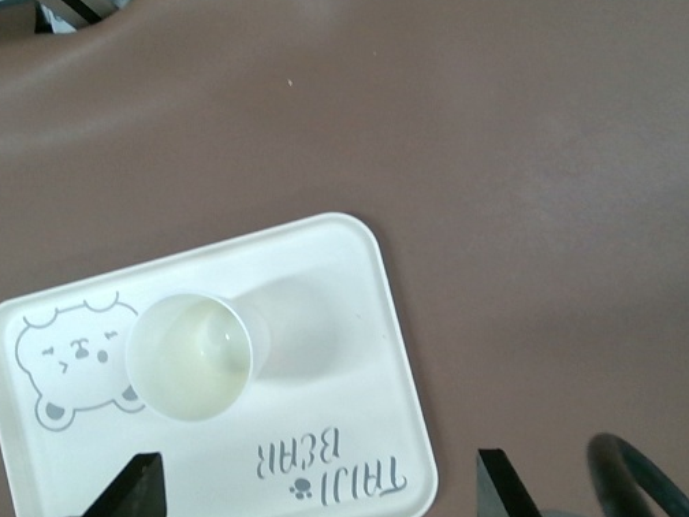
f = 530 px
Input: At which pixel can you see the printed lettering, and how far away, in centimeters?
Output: (330, 445), 38 cm
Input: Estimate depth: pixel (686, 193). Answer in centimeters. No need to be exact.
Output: The camera is 36 cm from pixel (686, 193).
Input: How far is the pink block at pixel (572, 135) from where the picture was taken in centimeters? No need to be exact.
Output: This photo doesn't show any pink block.
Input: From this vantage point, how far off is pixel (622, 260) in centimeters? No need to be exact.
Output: 36 cm, roughly.
